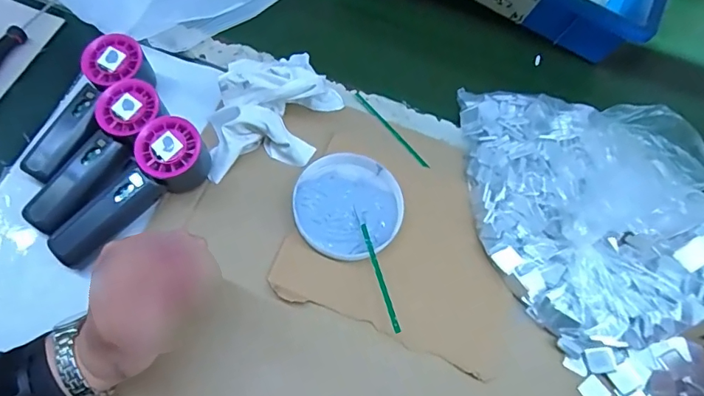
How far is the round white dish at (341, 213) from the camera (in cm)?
43.4
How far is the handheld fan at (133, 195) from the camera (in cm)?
41.1
